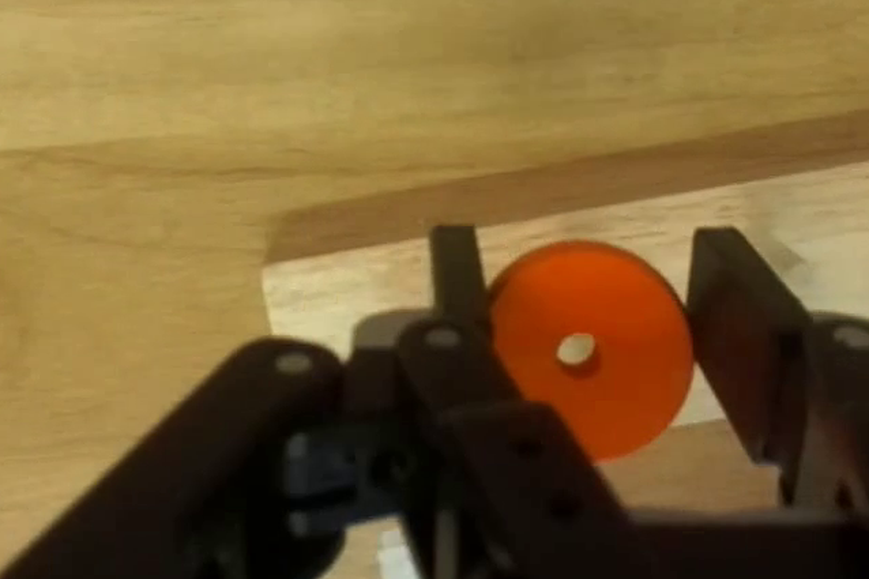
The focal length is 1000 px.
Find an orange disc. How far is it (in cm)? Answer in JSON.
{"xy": [590, 326], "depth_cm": 17.0}
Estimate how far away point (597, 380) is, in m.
0.171
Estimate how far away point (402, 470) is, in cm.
12.0
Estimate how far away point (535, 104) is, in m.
0.225
